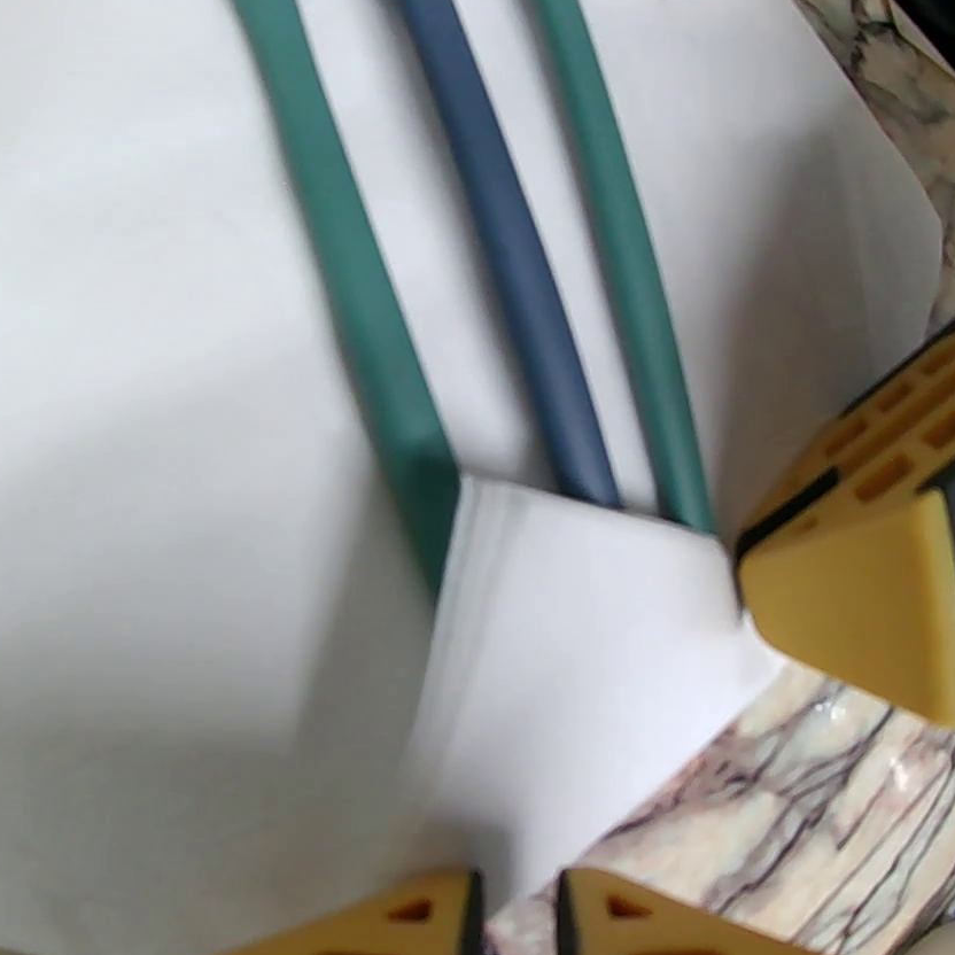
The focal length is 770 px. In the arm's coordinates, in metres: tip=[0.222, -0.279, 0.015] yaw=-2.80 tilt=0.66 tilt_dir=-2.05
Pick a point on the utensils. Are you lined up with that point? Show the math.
Utensils: at (343, 238)
Where the gripper would land, going straight down: (454, 846)
Gap right in the picture ≈ -0.016 m
Gap up in the picture ≈ 0.078 m
Picture right, in the arm's axes = (cos(yaw), sin(yaw)) = (cos(-2.80), sin(-2.80)) = (-0.942, -0.335)
Picture up, in the arm's axes = (-sin(yaw), cos(yaw)) = (0.335, -0.942)
Move = gap right × picture right + gap up × picture up = -0.016 × (-0.942, -0.335) + 0.078 × (0.335, -0.942) = (0.041, -0.068) m
Goal = tip + move = (0.222, -0.279) + (0.041, -0.068) = (0.263, -0.347) m
Distance to move = √(0.041² + (-0.068)²) = 0.079 m
Lined up (within 0.02 m)? 0.079 ≥ 0.02, so no
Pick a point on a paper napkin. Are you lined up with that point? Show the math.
Paper napkin: at (85, 412)
Where the gripper would land, going straight down: (454, 846)
Gap right in the picture ≈ -0.044 m
Gap up in the picture ≈ 0.057 m
Picture right, in the arm's axes = (cos(yaw), sin(yaw)) = (cos(-2.80), sin(-2.80)) = (-0.942, -0.335)
Picture up, in the arm's axes = (-sin(yaw), cos(yaw)) = (0.335, -0.942)
Move = gap right × picture right + gap up × picture up = -0.044 × (-0.942, -0.335) + 0.057 × (0.335, -0.942) = (0.061, -0.039) m
Goal = tip + move = (0.222, -0.279) + (0.061, -0.039) = (0.283, -0.318) m
Distance to move = √(0.061² + (-0.039)²) = 0.072 m
Lined up (within 0.02 m)? 0.072 ≥ 0.02, so no
